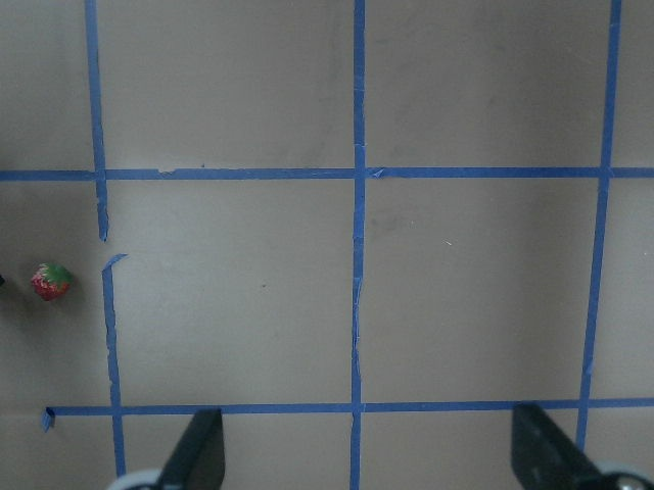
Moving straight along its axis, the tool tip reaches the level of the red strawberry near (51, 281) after 0.27 m.
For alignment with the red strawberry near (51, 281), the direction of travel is left.
